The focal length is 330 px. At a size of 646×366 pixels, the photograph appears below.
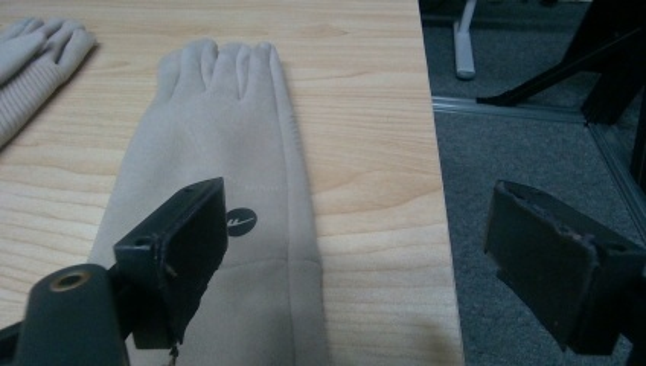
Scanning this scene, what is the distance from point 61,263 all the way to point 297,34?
23.0 cm

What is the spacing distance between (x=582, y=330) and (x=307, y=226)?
98mm

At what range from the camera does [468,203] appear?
36.45 inches

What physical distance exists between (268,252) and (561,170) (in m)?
1.138

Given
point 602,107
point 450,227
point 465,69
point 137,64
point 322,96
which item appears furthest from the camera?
point 465,69

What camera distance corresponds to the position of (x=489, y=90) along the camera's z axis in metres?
1.277

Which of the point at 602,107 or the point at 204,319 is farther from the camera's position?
the point at 602,107

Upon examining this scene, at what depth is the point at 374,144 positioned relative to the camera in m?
0.183

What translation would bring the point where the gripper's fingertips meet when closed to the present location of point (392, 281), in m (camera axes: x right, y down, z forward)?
(0.018, 0.032, 0.016)

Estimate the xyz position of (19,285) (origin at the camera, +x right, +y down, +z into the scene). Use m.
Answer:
(-0.123, 0.042, 0.133)

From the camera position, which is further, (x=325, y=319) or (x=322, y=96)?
(x=322, y=96)

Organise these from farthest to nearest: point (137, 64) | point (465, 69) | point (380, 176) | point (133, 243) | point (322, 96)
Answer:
point (465, 69) > point (137, 64) > point (322, 96) > point (380, 176) > point (133, 243)

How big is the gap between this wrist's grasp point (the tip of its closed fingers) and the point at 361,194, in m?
0.047

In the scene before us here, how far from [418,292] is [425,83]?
0.149 metres

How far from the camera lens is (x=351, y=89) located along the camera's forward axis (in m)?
0.220

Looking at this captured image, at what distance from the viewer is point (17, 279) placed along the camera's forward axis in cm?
13.5

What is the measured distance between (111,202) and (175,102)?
0.217 ft

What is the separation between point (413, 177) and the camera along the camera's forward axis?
0.541 feet

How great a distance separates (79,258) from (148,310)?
10.4 cm

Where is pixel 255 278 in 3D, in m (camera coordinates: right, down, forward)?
(-0.025, 0.036, 0.125)

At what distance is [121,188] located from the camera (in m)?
0.153

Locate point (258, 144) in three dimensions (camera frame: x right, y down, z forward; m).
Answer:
(-0.033, -0.020, 0.171)

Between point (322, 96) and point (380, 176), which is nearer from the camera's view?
point (380, 176)

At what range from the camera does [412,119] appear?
196mm

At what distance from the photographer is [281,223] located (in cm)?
14.4

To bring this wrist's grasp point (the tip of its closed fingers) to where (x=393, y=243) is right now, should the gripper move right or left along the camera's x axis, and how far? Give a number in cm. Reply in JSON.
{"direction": "right", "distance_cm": 2.1}

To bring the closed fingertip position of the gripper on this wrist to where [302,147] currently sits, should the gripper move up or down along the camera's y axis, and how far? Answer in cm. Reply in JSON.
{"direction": "up", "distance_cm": 2.6}
